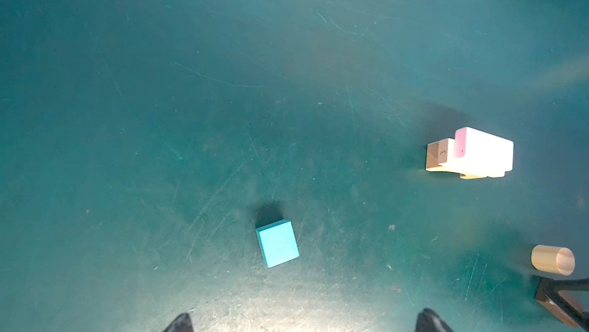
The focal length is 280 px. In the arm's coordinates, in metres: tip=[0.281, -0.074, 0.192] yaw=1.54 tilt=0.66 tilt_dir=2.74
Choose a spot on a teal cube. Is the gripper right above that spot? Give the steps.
Teal cube: at (277, 236)
Going straight down, the gripper lands at: (248, 249)
Error right in the image ~ 0.023 m
Error up in the image ~ 0.013 m
Image right, in the arm's axes = (cos(yaw), sin(yaw)) = (cos(1.54), sin(1.54)) = (0.031, 1.000)
Image up, in the arm's axes = (-sin(yaw), cos(yaw)) = (-1.000, 0.031)
Move = error right * image right + error up * image up = 0.023 * (0.031, 1.000) + 0.013 * (-1.000, 0.031) = (-0.012, 0.023) m
Goal = tip + move = (0.281, -0.074) + (-0.012, 0.023) = (0.269, -0.051) m
Length of the move = sqrt((-0.012)**2 + 0.023**2) = 0.026 m
Lined up (within 0.02 m)? 0.026 >= 0.02, so no
